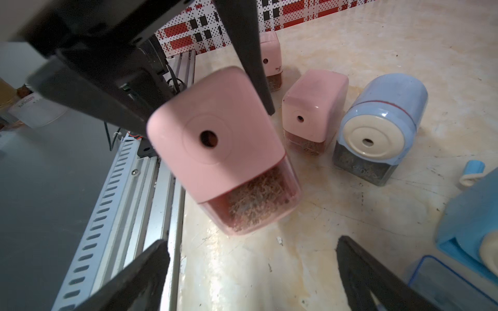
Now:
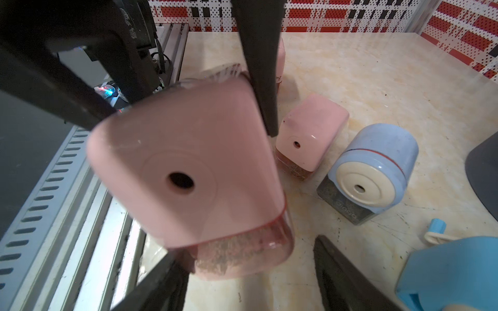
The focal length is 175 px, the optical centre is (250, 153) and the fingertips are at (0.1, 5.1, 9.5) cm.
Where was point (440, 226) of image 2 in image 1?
[476, 167]
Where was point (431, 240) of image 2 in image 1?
[468, 183]
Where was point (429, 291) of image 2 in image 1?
[466, 230]
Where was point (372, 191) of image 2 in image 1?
[380, 140]
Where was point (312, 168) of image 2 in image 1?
[321, 138]
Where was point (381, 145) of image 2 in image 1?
[381, 93]
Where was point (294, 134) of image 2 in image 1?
[295, 109]
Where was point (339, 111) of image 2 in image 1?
[337, 78]
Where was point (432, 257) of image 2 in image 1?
[465, 196]
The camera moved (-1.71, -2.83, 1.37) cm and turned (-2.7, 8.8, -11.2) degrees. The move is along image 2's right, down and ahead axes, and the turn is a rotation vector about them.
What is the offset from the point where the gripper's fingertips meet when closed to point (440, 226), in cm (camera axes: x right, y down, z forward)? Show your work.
In image 1: (476, 167)
Lens distortion: small, but non-square pixels can throw off triangulation
Estimated depth ≈ 17.6 cm
Right of the camera ≈ 19.2 cm
Down from the camera ≈ 7.0 cm
From the fingertips = (right, down, depth) - fingertips = (19.2, 7.0, 17.6) - (0.1, 5.1, 9.5) = (19.1, 1.9, 8.1) cm
Between the fingers? no
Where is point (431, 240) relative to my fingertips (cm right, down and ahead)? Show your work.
In image 1: (468, 183)
Lens distortion: small, but non-square pixels can throw off triangulation
Estimated depth ≈ 17.6 cm
Right of the camera ≈ 18.3 cm
Down from the camera ≈ 8.3 cm
From the fingertips = (right, down, depth) - fingertips = (18.3, 8.3, 17.6) - (0.1, 5.1, 9.5) = (18.2, 3.2, 8.1) cm
Between the fingers? no
